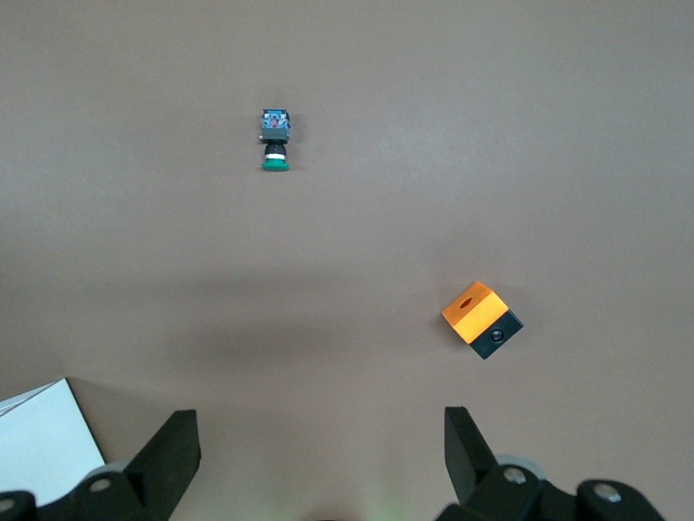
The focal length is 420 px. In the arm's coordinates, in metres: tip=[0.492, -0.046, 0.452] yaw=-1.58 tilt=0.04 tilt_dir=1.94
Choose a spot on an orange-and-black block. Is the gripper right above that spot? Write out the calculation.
Orange-and-black block: pixel (480, 317)
Going straight down, the gripper lands at: (350, 262)
Offset right in the picture ≈ 0.174 m
Offset up in the picture ≈ -0.066 m
Picture right, in the arm's axes = (cos(yaw), sin(yaw)) = (cos(-1.58), sin(-1.58)) = (-0.009, -1.000)
Picture up, in the arm's axes = (-sin(yaw), cos(yaw)) = (1.000, -0.009)
Move = offset right * picture right + offset up * picture up = 0.174 * (-0.009, -1.000) + (-0.066) * (1.000, -0.009) = (-0.068, -0.173) m
New position = tip + move = (0.492, -0.046) + (-0.068, -0.173) = (0.424, -0.219) m
Length of the move = sqrt((-0.068)^2 + (-0.173)^2) = 0.186 m
Lined up (within 0.02 m)? 0.186 >= 0.02, so no
